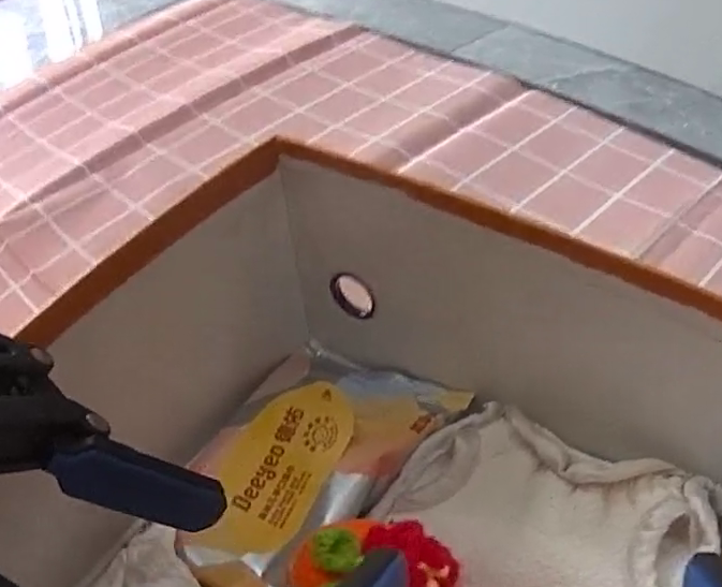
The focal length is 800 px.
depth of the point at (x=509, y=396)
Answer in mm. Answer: Roughly 314mm
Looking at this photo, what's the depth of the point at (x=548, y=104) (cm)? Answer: Roughly 54cm
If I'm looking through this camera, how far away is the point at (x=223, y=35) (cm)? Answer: Roughly 68cm
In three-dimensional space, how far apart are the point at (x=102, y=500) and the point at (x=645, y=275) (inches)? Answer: Roughly 7in
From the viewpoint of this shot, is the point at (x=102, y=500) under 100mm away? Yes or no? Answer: No
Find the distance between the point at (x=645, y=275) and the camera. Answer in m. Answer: Roughly 0.24m
